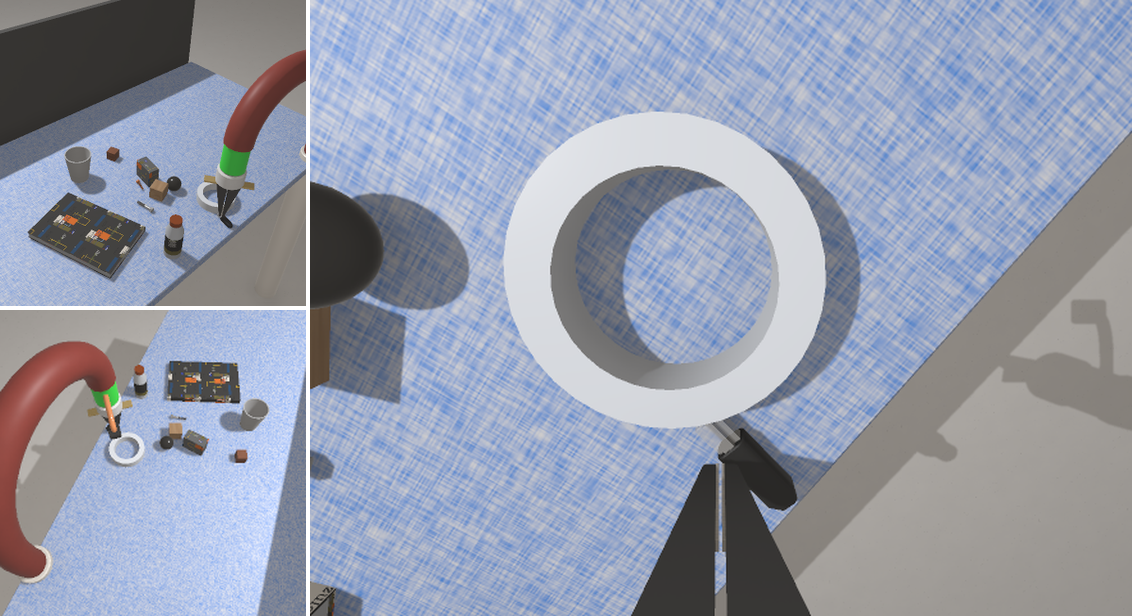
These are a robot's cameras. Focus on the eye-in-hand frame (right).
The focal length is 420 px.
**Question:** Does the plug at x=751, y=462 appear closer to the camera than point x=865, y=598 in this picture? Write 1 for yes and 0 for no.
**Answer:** 1

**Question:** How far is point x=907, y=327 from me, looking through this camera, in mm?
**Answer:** 169 mm.

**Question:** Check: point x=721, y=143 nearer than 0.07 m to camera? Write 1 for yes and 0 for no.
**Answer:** 0

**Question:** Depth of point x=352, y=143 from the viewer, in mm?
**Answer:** 153 mm.

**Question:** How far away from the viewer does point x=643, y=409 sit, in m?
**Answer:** 0.153 m.

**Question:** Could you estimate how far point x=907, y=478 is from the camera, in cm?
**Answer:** 103.3 cm.

